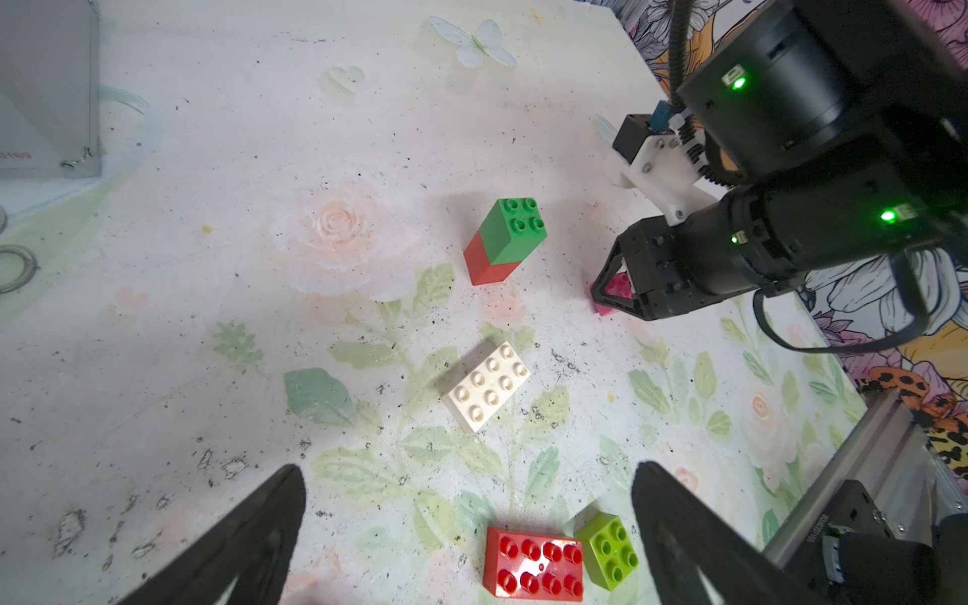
- If I want the fingers aimed exactly at the dark green brick located at <512, 228>, how do I shift them without going forward, in mm?
- 28 millimeters to the right / 18 millimeters up
